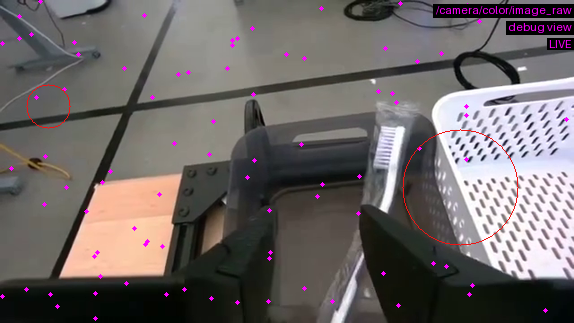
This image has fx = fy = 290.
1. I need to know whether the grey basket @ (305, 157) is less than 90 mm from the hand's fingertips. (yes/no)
no
